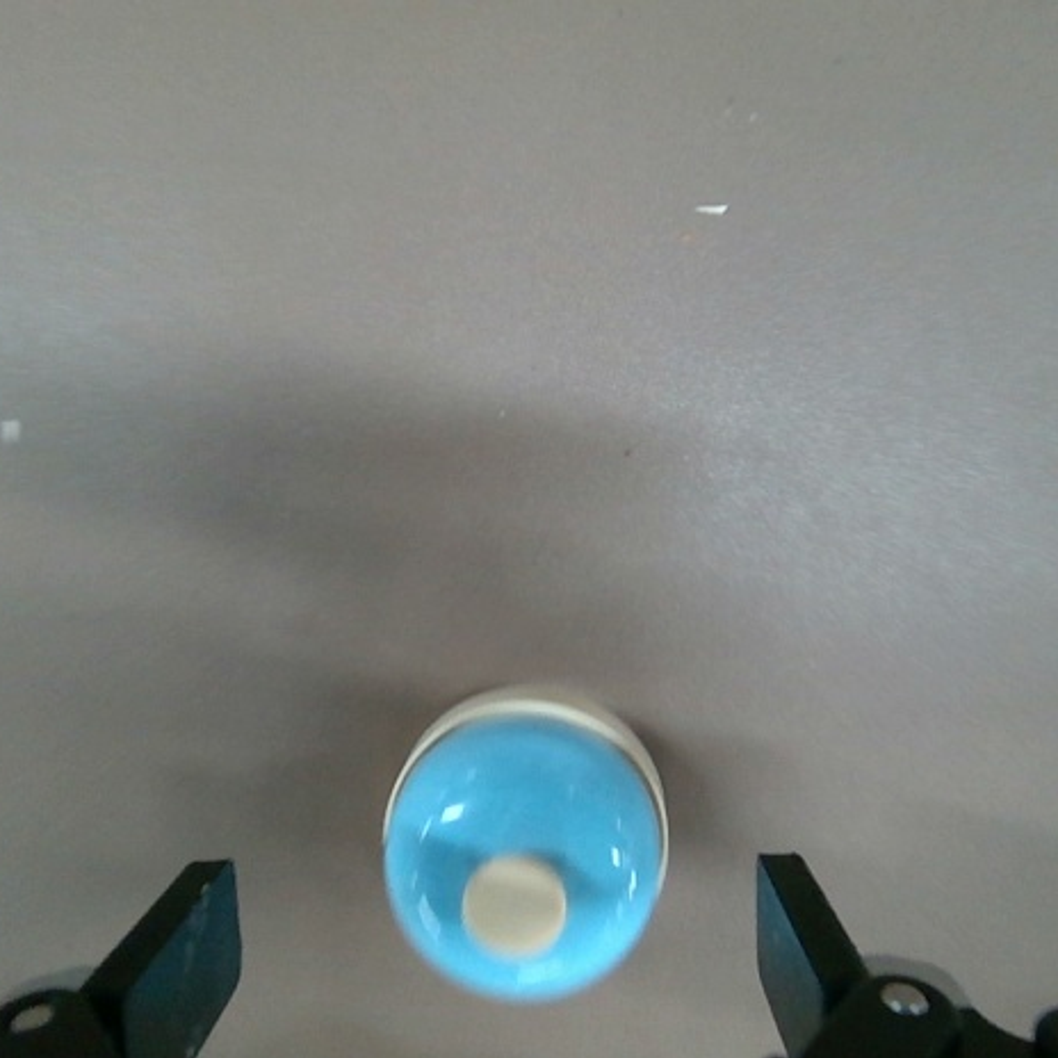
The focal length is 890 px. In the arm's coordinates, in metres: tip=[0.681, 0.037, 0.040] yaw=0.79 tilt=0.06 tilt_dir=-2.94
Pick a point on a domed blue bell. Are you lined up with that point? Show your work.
Domed blue bell: pixel (523, 847)
Where the gripper would land: (499, 859)
Offset right in the picture ≈ 0.004 m
Offset up in the picture ≈ 0.001 m
Picture right, in the arm's axes = (cos(yaw), sin(yaw)) = (cos(0.79), sin(0.79)) = (0.704, 0.710)
Picture up, in the arm's axes = (-sin(yaw), cos(yaw)) = (-0.710, 0.704)
Move = offset right × picture right + offset up × picture up = 0.004 × (0.704, 0.710) + 0.001 × (-0.710, 0.704) = (0.002, 0.004) m
New position = tip + move = (0.681, 0.037) + (0.002, 0.004) = (0.683, 0.041) m
Length of the move = √(0.002² + 0.004²) = 0.004 m
Lined up (within 0.02 m)? 0.004 < 0.02, so yes
